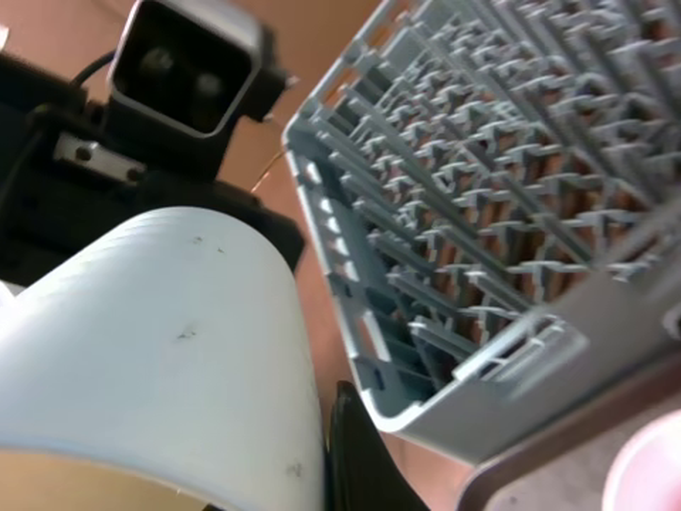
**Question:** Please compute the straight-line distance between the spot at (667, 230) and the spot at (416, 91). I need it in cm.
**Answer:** They're about 40.4 cm apart.

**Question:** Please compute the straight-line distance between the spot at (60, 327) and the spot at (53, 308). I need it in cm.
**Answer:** They're about 0.6 cm apart.

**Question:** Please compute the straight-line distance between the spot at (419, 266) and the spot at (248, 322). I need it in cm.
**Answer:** They're about 35.7 cm apart.

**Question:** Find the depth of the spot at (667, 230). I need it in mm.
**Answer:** Maybe 240 mm.

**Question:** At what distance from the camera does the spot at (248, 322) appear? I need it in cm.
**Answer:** 8.5 cm from the camera.

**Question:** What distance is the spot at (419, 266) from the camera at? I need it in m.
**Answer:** Roughly 0.431 m from the viewpoint.

